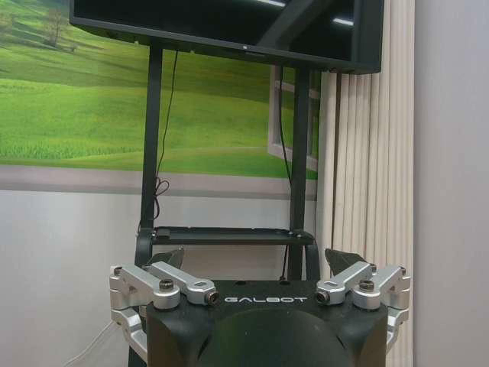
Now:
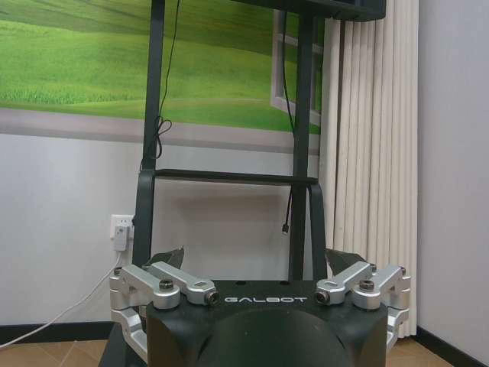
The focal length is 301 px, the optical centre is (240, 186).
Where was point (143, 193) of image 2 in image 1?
[142, 256]
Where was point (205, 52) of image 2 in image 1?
[203, 102]
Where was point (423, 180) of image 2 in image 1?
[419, 227]
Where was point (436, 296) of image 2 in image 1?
[432, 344]
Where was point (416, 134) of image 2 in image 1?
[411, 182]
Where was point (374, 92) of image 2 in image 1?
[370, 141]
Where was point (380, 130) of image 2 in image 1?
[376, 179]
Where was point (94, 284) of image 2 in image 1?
[94, 334]
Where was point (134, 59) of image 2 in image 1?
[132, 111]
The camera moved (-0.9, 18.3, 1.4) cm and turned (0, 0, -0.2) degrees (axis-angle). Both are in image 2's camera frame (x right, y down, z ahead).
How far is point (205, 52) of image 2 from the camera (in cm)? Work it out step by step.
Same point in image 1: (203, 102)
Lens distortion: small
Without the rotation = (203, 102) rotated by (0, 0, 0.2) degrees = (203, 102)
Shift in y = 102 − 52 = 50 px
Pixels from centre = 102 − 186 = -84 px
Depth = (focal length × move down − pixels from centre × move ahead) ÷ shift = (301 × 18.3 − (-84) × 1.4) ÷ 50 = (5508.3 − (-117.6)) ÷ 50 = 5625.9 ÷ 50 = 112.5 cm
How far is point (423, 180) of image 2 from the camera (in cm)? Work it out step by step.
Same point in image 1: (419, 227)
Lens distortion: small
Without the rotation = (419, 227) rotated by (0, 0, 0.2) degrees = (419, 228)
Shift in y = 228 − 180 = 48 px
Pixels from centre = 228 − 186 = 42 px
Depth = (focal length × move down − pixels from centre × move ahead) ÷ shift = (301 × 18.3 − 42 × 1.4) ÷ 48 = (5508.3 − 58.8) ÷ 48 = 5449.5 ÷ 48 = 113.5 cm
